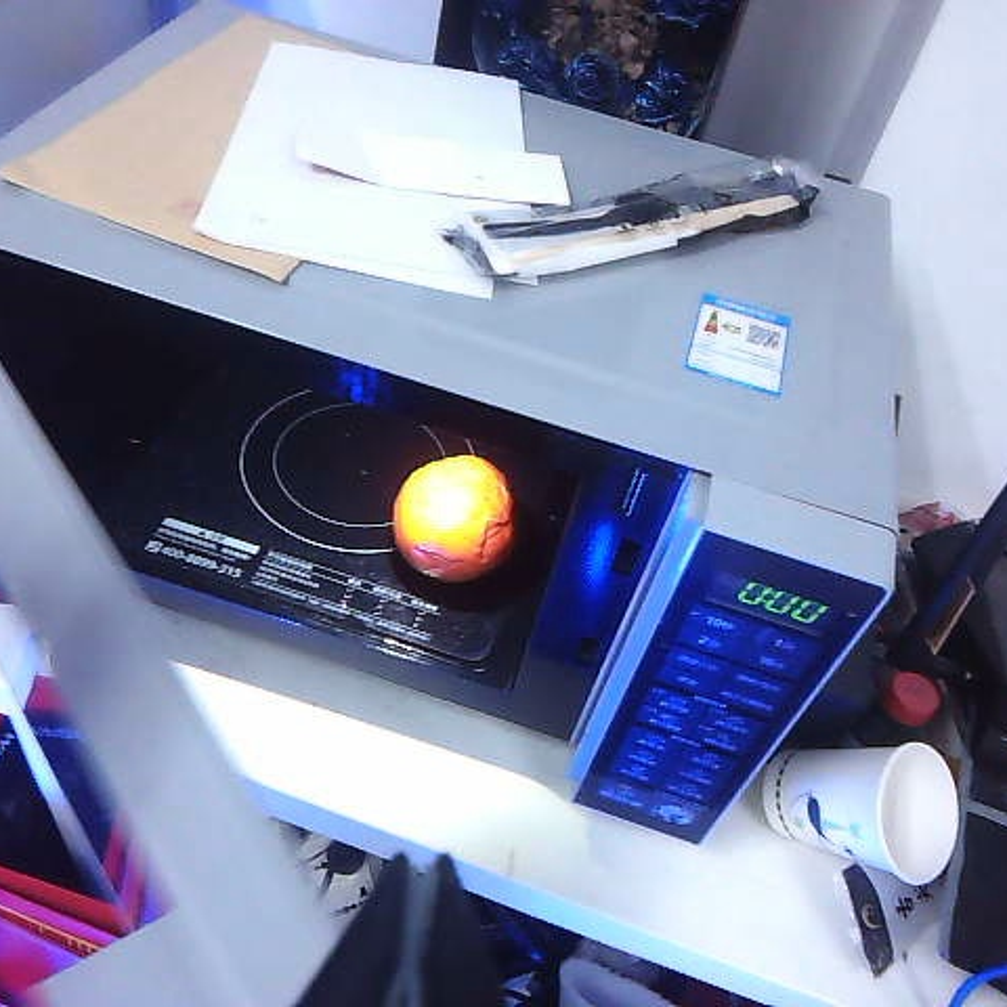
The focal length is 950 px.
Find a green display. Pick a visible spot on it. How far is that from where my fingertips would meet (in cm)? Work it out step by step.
Where the fingertips would meet: pixel (420, 871), depth ≈ 9.6 cm
Green display: pixel (760, 596), depth ≈ 38.7 cm
Ahead = object depth − fingertip depth = 38.7 − 9.6 = 29.1 cm
Right of the fingertips ≈ 11.1 cm
Down from the fingertips ≈ 0.2 cm
Total distance = √(ahead² + right² + down²) = √(29.1² + 11.1² + 0.2²) = 31.1 cm
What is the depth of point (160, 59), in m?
0.530
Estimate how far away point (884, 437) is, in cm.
42.0
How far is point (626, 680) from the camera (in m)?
0.453
